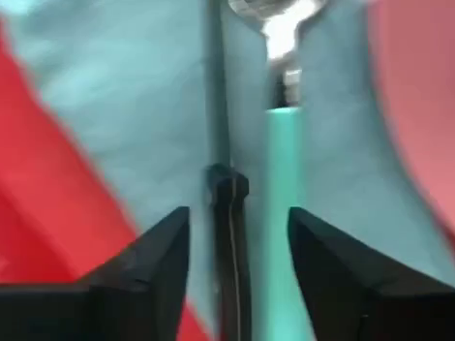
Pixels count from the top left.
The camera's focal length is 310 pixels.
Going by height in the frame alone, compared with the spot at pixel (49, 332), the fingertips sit higher.
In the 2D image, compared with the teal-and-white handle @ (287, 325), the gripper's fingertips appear higher.
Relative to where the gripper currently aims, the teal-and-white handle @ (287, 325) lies 22 millimeters to the right and 60 millimeters down.
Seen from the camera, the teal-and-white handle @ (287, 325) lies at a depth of 141 millimeters.
